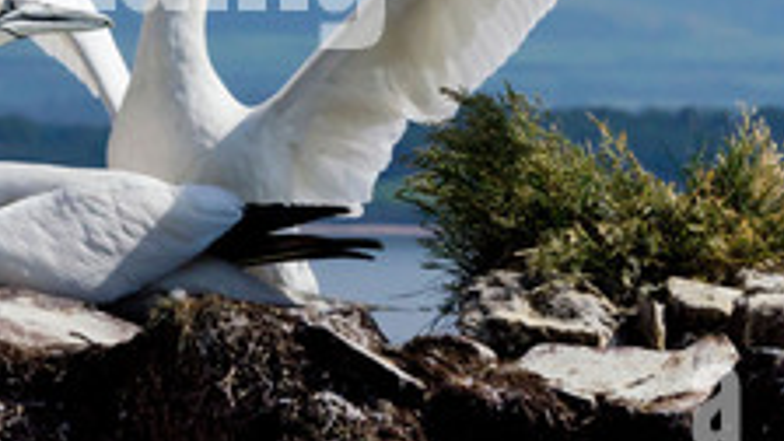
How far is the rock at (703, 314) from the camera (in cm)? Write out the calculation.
Edge pixels: (664, 309), (743, 309)
Physical span ≈ 31.8 cm
Span in pixels = 743 − 664 = 79 px
Focal length ≈ 2530 px
Depth = focal length × physical span / span in pixels = 2530 × 31.8 / 79 = 1018.4 cm
